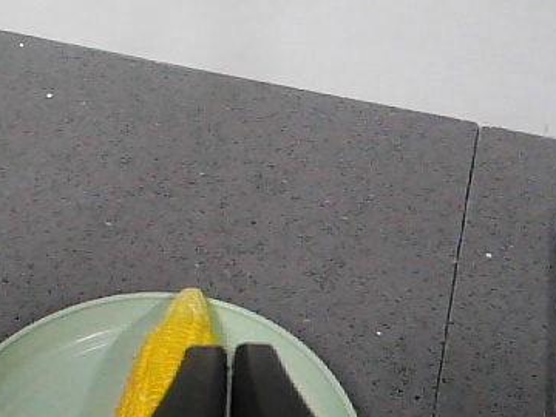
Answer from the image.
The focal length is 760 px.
more remote of the point at (110, 186) and the point at (453, 340)	The point at (110, 186).
distance the point at (453, 340) to the point at (155, 178)	0.228 meters.
viewer distance to the point at (337, 48)	0.606 meters.
